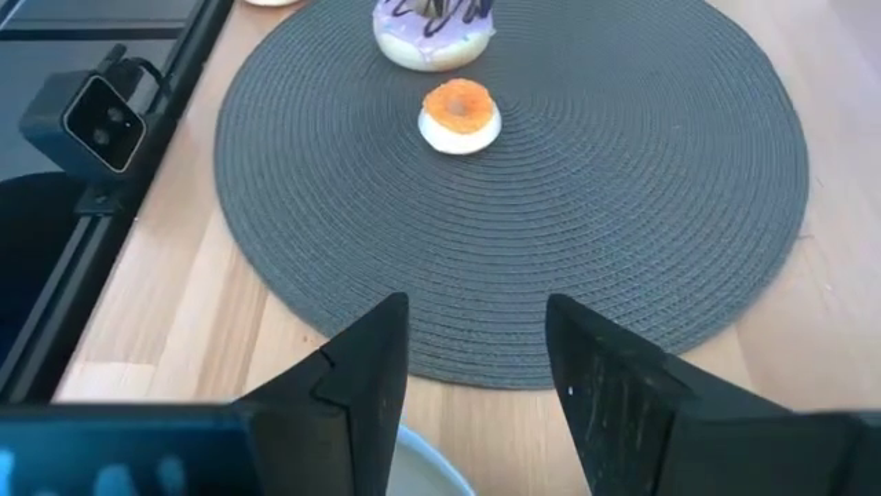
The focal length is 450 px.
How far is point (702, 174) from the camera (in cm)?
25.8
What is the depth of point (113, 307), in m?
0.23
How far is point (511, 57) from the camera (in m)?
0.32
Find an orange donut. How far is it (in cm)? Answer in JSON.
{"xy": [457, 104], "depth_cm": 25.9}
